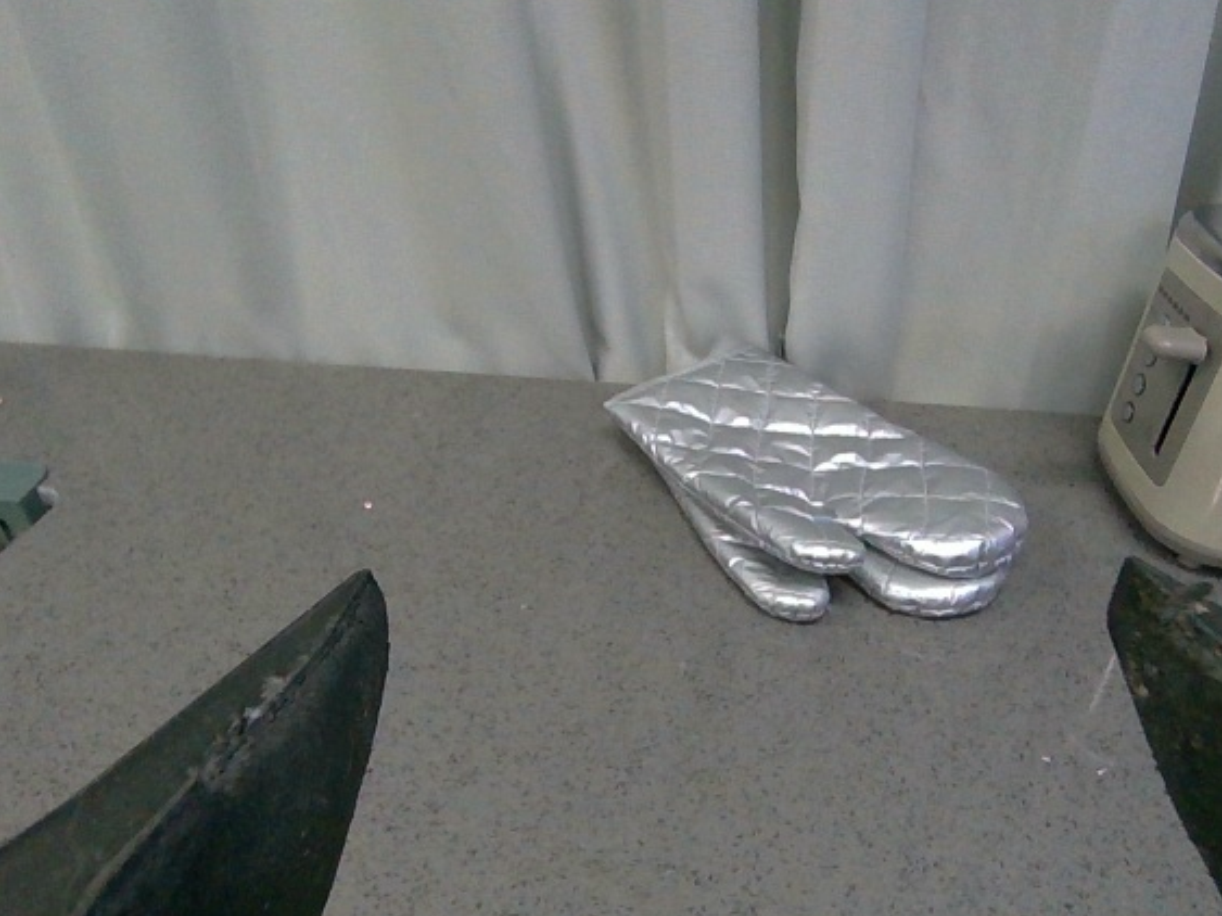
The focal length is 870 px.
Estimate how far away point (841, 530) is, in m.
0.487
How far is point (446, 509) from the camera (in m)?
0.568
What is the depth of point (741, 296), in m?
0.651
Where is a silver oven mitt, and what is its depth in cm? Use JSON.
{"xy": [821, 487], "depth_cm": 53.9}
